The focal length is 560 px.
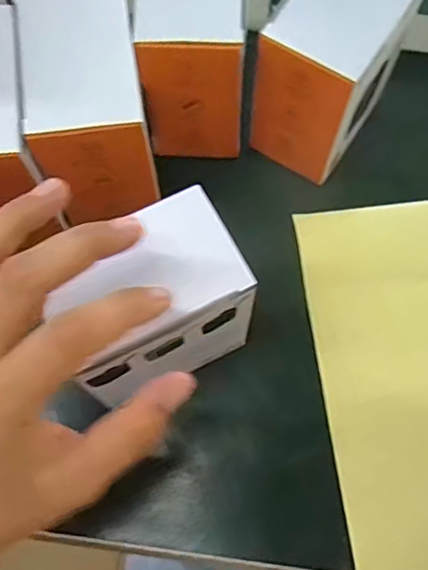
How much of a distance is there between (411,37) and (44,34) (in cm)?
28.8

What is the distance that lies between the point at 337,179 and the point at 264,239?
7.16 inches

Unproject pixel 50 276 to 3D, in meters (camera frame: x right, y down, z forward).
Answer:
(-0.062, -0.002, 0.214)

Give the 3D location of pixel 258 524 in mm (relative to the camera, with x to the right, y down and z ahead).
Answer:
(39, 206, 461)

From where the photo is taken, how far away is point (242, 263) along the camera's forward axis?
27.4 centimetres

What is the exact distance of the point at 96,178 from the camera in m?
0.338

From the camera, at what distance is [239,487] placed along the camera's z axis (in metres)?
0.473

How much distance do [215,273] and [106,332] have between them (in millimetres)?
81

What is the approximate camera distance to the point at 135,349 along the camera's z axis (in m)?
0.265

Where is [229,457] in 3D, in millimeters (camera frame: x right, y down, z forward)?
(14, 153, 480)

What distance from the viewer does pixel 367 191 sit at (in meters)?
0.601

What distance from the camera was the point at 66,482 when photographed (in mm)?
215

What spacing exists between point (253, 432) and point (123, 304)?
30.0 cm

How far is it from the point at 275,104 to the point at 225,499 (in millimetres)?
323

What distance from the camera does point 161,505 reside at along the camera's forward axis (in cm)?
47.4

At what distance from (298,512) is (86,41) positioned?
383 mm

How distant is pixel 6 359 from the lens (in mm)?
201

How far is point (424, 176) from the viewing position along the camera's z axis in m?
0.563
